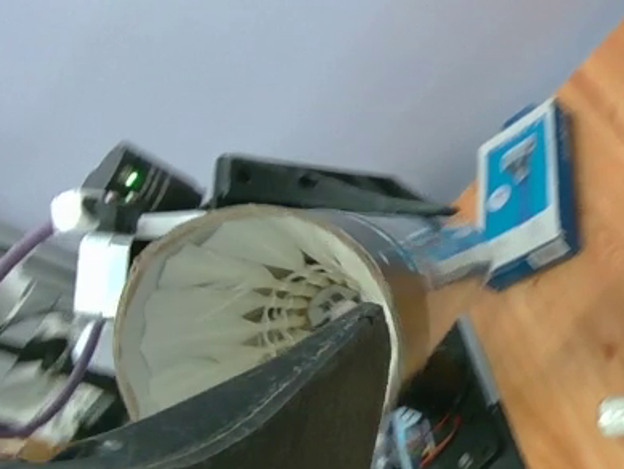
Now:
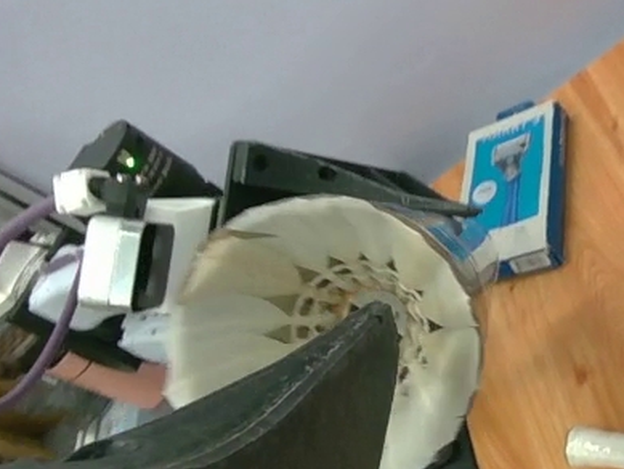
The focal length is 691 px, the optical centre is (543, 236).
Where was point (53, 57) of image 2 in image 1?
[91, 139]
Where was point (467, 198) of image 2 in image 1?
[483, 206]
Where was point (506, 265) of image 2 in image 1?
[523, 261]
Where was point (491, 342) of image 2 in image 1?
[521, 337]
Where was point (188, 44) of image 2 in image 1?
[207, 107]
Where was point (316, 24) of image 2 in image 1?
[320, 69]
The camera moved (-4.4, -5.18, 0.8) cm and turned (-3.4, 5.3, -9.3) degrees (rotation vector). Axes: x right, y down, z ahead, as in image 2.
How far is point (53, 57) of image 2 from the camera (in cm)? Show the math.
Same point in image 1: (91, 139)
Lens distortion: too large to triangulate
Estimated depth ≈ 66.9 cm
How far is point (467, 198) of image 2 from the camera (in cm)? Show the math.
Same point in image 1: (483, 206)
Lens distortion: small
With the camera's turn undone = (483, 206) rotated by (3.4, -5.3, 9.3) degrees = (427, 150)
Shift in y = 150 − 198 = -48 px
Pixels from centre = 150 − 236 = -86 px
Depth = (focal length × move down − pixels from centre × move ahead) ÷ shift = (691 × (-5.18) − (-86) × 0.8) ÷ (-48) = (-3579.38 − (-68.8)) ÷ (-48) = -3510.58 ÷ (-48) = 73.1 cm
